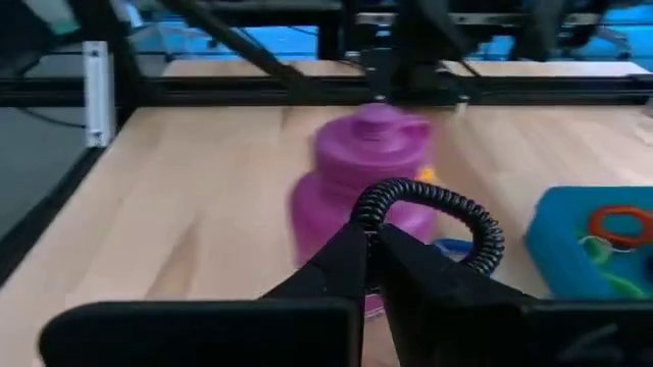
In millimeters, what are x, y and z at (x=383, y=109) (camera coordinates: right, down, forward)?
(29, -41, 181)

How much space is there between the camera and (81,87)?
1.505ft

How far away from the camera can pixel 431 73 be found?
46.2 cm

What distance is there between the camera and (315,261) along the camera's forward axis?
0.244 ft

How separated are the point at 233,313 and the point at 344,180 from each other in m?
0.142

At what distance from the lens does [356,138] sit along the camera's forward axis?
175 millimetres

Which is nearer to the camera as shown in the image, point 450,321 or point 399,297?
point 450,321

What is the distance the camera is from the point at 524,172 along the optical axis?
374mm

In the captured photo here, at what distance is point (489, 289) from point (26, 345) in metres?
0.323

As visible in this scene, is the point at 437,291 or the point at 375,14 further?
the point at 375,14

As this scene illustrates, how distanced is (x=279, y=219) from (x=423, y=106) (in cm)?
27.5

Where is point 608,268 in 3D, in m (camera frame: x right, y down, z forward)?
(0.232, 0.070, 0.273)

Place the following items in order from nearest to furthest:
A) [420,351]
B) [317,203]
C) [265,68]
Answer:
[420,351], [317,203], [265,68]

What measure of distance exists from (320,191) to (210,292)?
15.2cm

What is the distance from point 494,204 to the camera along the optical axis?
1.117 ft

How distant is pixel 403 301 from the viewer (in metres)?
0.078

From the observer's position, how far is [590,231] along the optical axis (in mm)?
276

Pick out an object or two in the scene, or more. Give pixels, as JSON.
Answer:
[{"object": "black ring", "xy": [434, 208]}]
